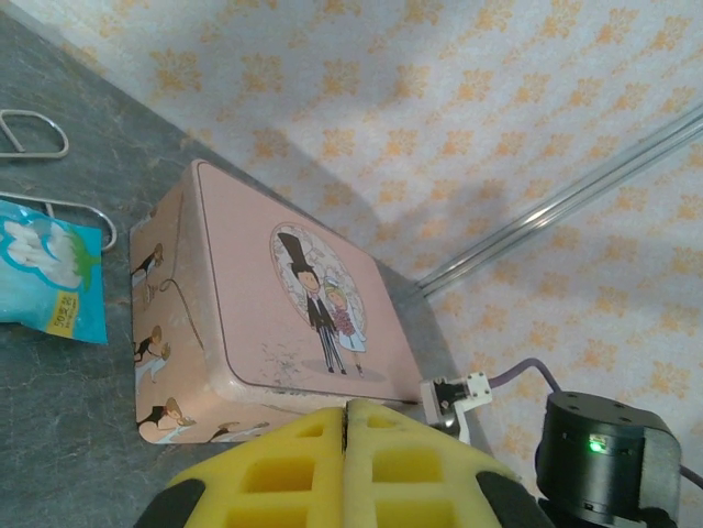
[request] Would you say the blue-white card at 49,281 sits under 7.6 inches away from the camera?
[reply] No
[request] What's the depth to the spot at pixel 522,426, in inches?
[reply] 28.9 inches
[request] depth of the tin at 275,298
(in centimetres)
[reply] 29.1 centimetres
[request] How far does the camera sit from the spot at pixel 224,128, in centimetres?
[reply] 53.6 centimetres
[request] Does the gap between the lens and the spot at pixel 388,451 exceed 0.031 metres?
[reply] Yes
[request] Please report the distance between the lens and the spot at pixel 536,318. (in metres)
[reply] 0.787 metres
